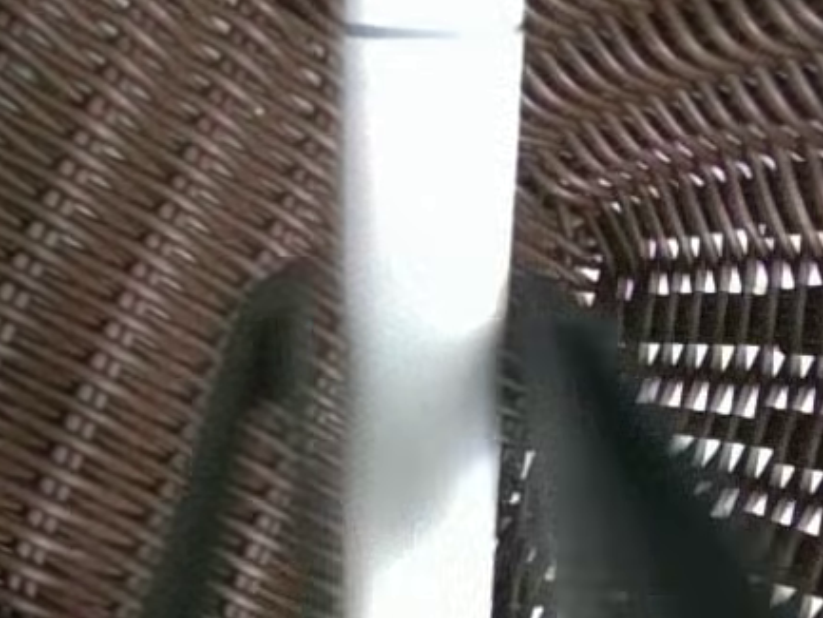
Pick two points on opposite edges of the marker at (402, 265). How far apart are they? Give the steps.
Real size ≈ 1.6 cm
Edge pixels: (340, 264), (507, 269)
Size in pixels = √((507 − 340)² + (269 − 264)²) = 167 px
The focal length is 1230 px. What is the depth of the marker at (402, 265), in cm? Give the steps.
Depth = focal length × real size / size in pixels = 1230 × 1.6 / 167 = 11.8 cm
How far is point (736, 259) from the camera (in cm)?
24.6
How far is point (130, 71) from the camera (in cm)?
21.8
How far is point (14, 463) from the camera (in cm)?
20.9
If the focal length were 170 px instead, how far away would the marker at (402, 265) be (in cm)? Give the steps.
Depth = focal length × real size / size in pixels = 170 × 1.6 / 167 = 1.6 cm
